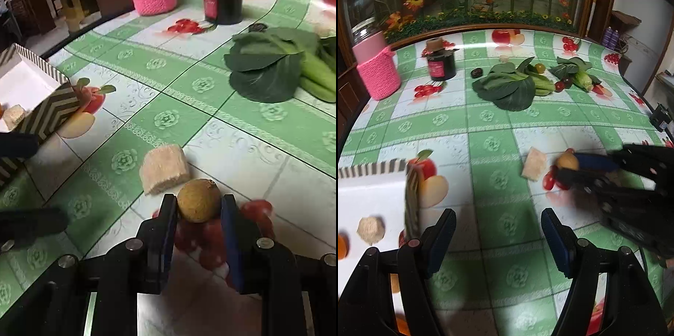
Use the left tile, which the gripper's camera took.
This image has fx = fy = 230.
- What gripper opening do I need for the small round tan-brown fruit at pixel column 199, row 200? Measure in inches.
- 0.9 in, roughly.
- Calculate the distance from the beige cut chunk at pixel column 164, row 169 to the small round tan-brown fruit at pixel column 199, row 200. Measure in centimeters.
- Roughly 3.0 cm.
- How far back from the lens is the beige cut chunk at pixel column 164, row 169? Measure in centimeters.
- Approximately 12.7 cm.
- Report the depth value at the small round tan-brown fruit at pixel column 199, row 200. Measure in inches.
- 4.3 in, roughly.
